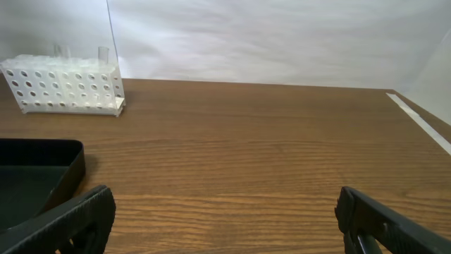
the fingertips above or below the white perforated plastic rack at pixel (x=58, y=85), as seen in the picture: below
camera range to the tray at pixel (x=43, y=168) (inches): 12
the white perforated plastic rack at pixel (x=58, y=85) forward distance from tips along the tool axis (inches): 12
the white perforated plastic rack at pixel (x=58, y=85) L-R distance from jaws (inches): 12 to the left
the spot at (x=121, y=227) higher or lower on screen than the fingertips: lower
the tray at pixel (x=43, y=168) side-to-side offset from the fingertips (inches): 10 to the left
